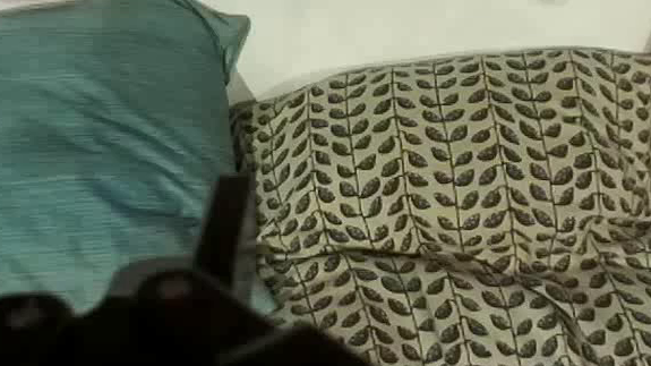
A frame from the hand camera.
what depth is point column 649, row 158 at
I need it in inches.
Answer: 31.3
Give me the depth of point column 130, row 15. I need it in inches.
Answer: 31.5
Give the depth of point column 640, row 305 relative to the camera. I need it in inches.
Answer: 28.5
